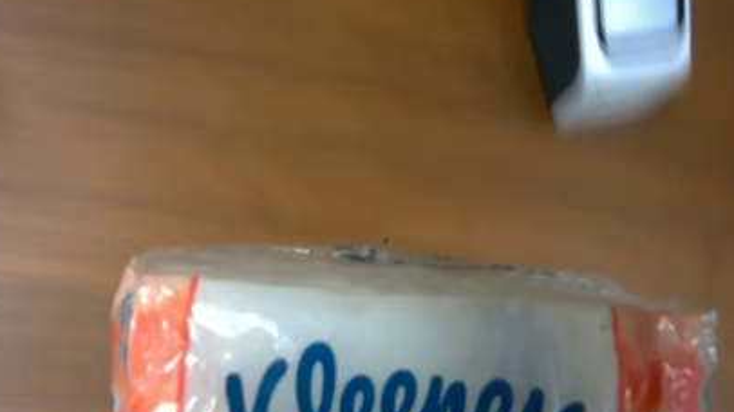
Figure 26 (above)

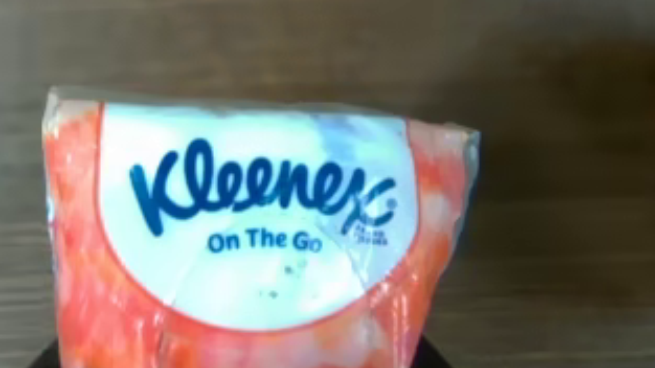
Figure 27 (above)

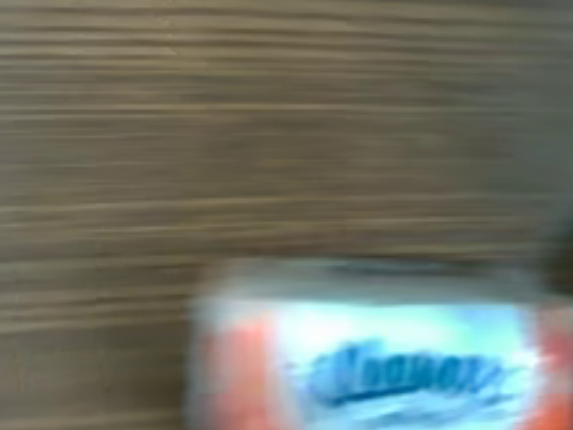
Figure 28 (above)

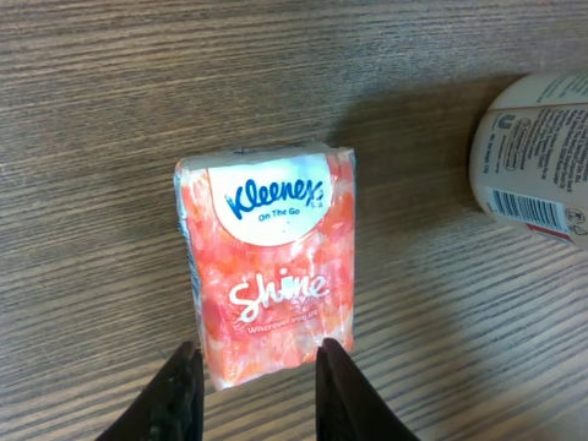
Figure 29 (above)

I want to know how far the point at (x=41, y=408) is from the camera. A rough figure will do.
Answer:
about 131 mm
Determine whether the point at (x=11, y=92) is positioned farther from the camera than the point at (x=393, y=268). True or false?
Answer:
false
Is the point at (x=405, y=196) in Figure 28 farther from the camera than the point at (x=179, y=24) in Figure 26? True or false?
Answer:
false
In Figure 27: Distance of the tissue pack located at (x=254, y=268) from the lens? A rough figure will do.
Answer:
about 72 mm
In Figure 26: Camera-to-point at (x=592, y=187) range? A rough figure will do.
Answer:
about 442 mm
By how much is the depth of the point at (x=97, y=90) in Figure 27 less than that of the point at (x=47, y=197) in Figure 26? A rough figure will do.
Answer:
198 mm
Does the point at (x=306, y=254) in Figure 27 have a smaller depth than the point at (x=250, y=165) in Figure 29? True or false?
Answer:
true
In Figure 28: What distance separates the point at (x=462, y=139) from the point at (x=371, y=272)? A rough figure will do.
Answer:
about 27 mm
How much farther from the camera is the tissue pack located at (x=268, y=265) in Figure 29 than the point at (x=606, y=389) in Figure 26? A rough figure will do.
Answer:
56 mm
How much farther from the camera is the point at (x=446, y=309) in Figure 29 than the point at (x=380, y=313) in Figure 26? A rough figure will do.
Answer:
139 mm
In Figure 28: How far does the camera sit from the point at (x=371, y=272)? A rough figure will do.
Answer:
about 135 mm
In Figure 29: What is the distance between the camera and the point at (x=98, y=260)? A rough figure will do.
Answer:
about 126 mm
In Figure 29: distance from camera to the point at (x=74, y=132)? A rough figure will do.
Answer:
about 114 mm
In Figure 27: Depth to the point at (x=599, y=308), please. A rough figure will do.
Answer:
about 169 mm
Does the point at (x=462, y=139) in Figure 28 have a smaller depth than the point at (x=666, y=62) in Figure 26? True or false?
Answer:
true
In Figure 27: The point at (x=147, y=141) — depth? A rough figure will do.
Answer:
about 71 mm
